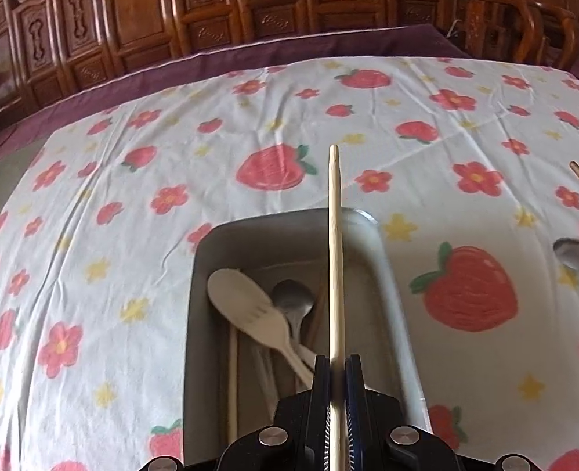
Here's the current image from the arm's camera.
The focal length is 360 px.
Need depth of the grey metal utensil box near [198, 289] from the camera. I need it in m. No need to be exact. Around 0.22 m.
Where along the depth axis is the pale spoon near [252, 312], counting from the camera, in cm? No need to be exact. 23 cm from the camera.
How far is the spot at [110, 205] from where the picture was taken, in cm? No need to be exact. The spot at [110, 205] sits about 38 cm away.
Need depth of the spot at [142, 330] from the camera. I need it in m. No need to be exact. Depth: 0.26 m.
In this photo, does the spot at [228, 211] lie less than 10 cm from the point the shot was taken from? No
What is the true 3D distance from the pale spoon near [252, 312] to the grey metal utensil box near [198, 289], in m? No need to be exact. roughly 0.04 m
